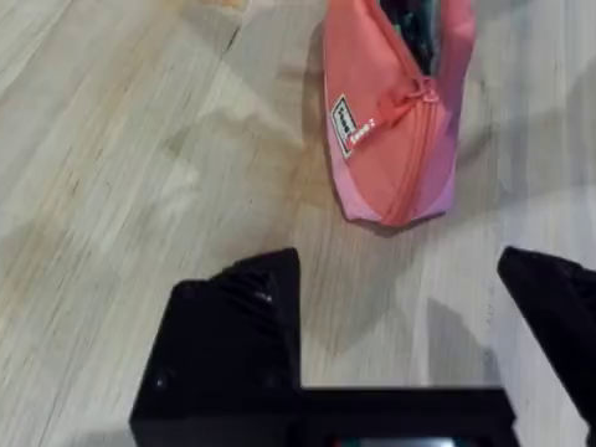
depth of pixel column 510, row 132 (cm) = 36.1
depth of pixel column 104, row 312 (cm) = 26.9
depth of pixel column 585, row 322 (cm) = 15.4
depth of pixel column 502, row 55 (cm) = 39.8
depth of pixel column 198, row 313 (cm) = 11.3
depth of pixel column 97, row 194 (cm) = 30.2
